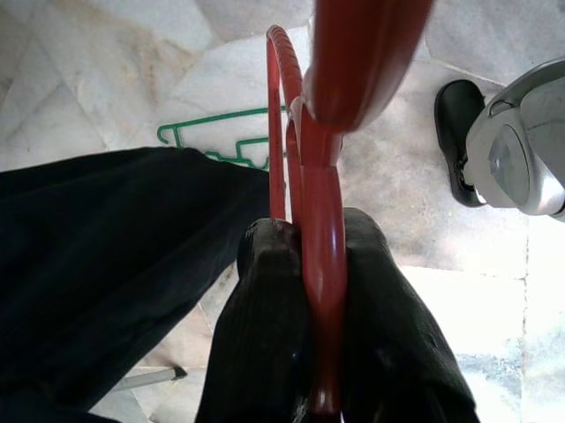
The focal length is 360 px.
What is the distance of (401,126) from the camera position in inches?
23.33

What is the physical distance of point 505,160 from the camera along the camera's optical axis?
279mm

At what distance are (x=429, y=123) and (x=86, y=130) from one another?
2.277 feet

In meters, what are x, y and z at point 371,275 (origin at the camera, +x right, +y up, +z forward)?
(0.015, -0.012, 0.065)

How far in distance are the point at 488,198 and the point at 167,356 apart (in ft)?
2.628

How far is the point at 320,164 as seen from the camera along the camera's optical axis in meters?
0.066

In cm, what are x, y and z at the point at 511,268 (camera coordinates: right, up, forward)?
(38.7, -10.0, 61.9)

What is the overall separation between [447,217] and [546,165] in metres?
0.395

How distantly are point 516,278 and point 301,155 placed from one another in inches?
27.28

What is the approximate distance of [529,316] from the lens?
2.096ft

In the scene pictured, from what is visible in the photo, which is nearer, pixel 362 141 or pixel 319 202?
pixel 319 202

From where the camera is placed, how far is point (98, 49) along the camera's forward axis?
0.703 meters

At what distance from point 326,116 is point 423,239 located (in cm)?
62.3

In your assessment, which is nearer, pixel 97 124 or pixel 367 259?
pixel 367 259

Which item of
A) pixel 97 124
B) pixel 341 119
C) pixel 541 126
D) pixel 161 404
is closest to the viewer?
pixel 341 119

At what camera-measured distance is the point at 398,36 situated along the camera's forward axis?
0.051 metres

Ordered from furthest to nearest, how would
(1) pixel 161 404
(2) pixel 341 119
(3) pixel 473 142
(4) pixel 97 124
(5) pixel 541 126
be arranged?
1. (1) pixel 161 404
2. (4) pixel 97 124
3. (3) pixel 473 142
4. (5) pixel 541 126
5. (2) pixel 341 119

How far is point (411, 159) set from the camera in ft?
1.979

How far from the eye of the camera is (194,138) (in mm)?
695

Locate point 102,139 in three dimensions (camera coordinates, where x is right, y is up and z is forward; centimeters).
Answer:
(-39.6, 15.3, 76.4)

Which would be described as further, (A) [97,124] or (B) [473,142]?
(A) [97,124]

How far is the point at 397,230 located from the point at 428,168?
0.395 ft

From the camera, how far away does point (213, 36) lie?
0.628 meters
